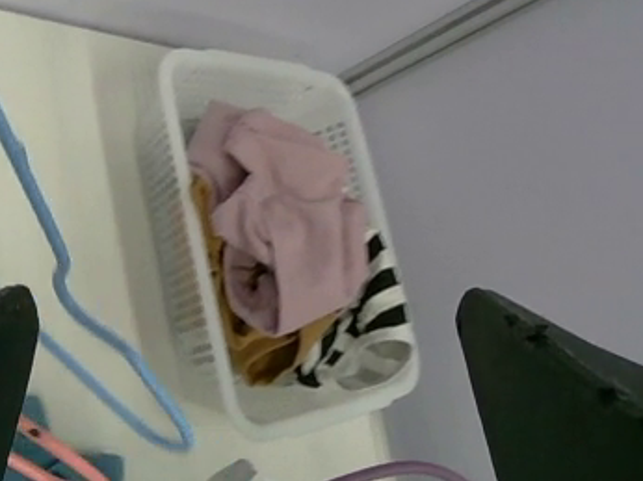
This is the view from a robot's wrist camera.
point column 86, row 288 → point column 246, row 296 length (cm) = 14.2
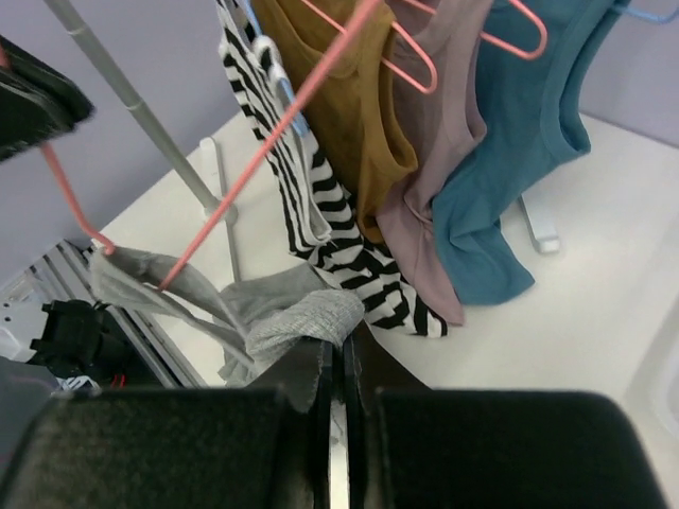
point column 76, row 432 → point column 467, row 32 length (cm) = 41.0
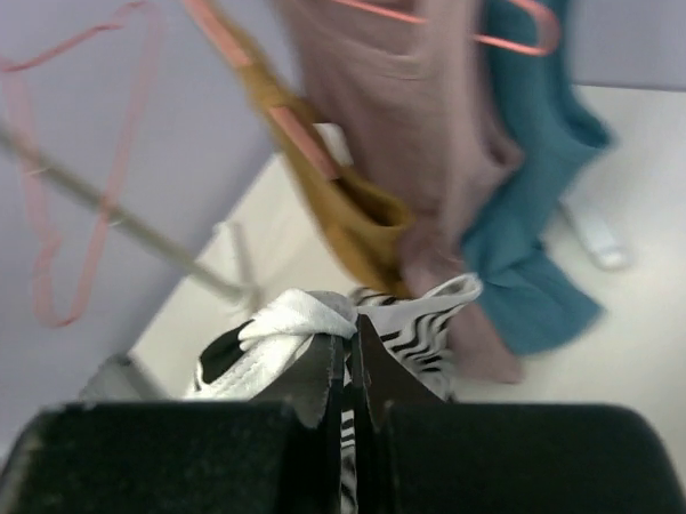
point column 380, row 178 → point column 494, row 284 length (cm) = 19.0
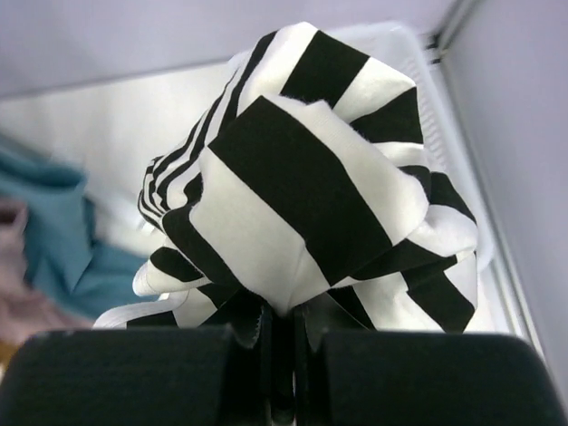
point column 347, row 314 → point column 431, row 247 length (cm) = 3.8
